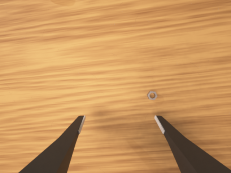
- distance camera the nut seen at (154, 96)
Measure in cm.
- That's 15.6 centimeters.
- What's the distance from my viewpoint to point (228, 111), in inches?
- The depth is 6.0 inches.
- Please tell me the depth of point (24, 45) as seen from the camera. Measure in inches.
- Roughly 7.0 inches from the viewpoint.
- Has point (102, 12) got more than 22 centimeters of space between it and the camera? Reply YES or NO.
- NO.
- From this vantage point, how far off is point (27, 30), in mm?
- That's 177 millimeters.
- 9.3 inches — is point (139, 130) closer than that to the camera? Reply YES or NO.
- YES.
